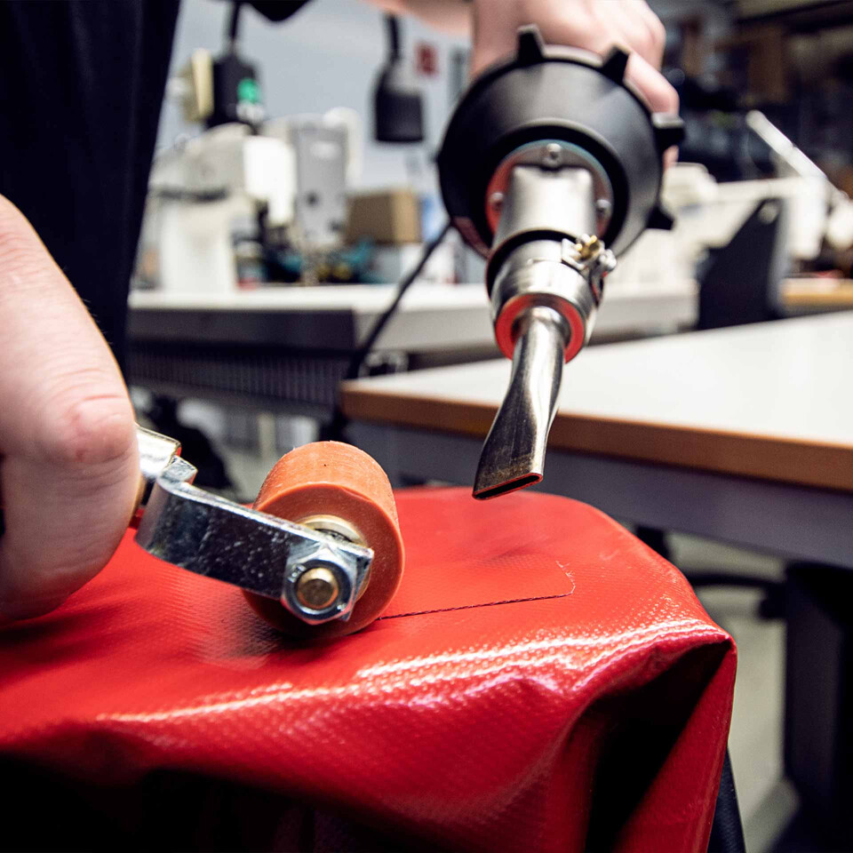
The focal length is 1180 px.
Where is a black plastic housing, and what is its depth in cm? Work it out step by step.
Pixel: (562, 116)
Endpoints: (447, 127), (678, 141)
Span in the image = √((678 − 447)² + (141 − 127)²) = 231 px
Real span ≈ 8.1 cm
Distance = focal length × real span ÷ span in the image = 1180 × 8.1 ÷ 231 = 41.4 cm
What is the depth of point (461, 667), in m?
0.276
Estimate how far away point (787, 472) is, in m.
0.388
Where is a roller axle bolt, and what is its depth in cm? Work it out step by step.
Pixel: (320, 584)
Endpoints: (314, 624), (326, 545)
Span in the image = √((326 − 314)² + (624 − 545)²) = 80 px
Real span ≈ 1.9 cm
Distance = focal length × real span ÷ span in the image = 1180 × 1.9 ÷ 80 = 28.0 cm
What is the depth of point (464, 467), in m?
0.498
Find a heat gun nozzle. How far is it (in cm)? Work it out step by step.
Pixel: (525, 407)
Endpoints: (498, 496), (552, 309)
Span in the image = √((552 − 498)² + (496 − 309)²) = 195 px
Real span ≈ 5.3 cm
Distance = focal length × real span ÷ span in the image = 1180 × 5.3 ÷ 195 = 32.1 cm
